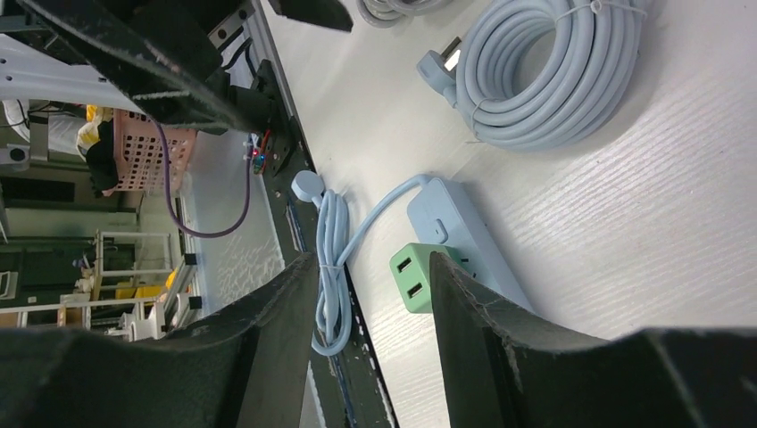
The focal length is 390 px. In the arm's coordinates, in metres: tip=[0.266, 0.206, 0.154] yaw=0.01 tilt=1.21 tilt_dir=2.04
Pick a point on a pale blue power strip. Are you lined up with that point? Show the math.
Pale blue power strip: at (448, 225)
Where the gripper would land if lowered vertically: (550, 257)
Error right in the image ≈ -0.061 m
Error up in the image ≈ 0.024 m
Image right, in the arm's axes = (cos(yaw), sin(yaw)) = (cos(0.01), sin(0.01)) = (1.000, 0.010)
Image up, in the arm's axes = (-sin(yaw), cos(yaw)) = (-0.010, 1.000)
Move = error right · image right + error up · image up = -0.061 · (1.000, 0.010) + 0.024 · (-0.010, 1.000) = (-0.061, 0.023) m
New position = tip + move = (0.266, 0.206) + (-0.061, 0.023) = (0.205, 0.229) m
Length of the move = √((-0.061)² + 0.023²) = 0.065 m
Lined up (within 0.02 m)? 0.065 ≥ 0.02, so no
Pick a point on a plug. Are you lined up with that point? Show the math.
Plug: at (411, 260)
Where the gripper would land if lowered vertically: (550, 257)
Error right in the image ≈ -0.054 m
Error up in the image ≈ -0.001 m
Image right, in the arm's axes = (cos(yaw), sin(yaw)) = (cos(0.01), sin(0.01)) = (1.000, 0.010)
Image up, in the arm's axes = (-sin(yaw), cos(yaw)) = (-0.010, 1.000)
Move = error right · image right + error up · image up = -0.054 · (1.000, 0.010) + (-0.001) · (-0.010, 1.000) = (-0.054, -0.002) m
New position = tip + move = (0.266, 0.206) + (-0.054, -0.002) = (0.212, 0.204) m
Length of the move = √((-0.054)² + (-0.002)²) = 0.054 m
Lined up (within 0.02 m)? 0.054 ≥ 0.02, so no
